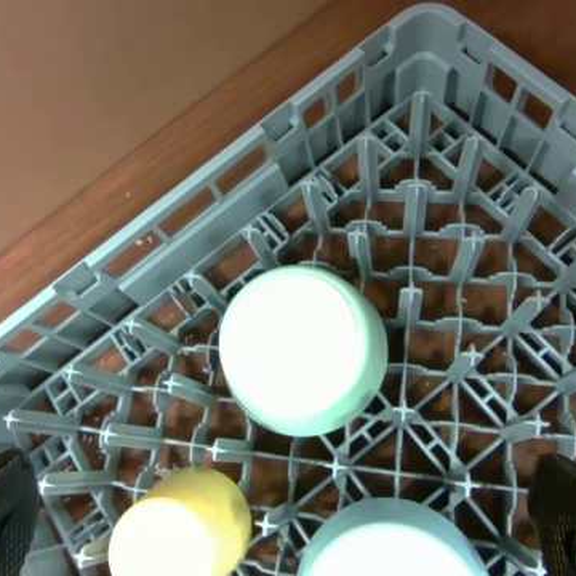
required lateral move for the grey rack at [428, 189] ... right
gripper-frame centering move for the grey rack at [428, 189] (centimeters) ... right 11.3 / down 3.0
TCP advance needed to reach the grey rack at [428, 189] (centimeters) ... 33.7
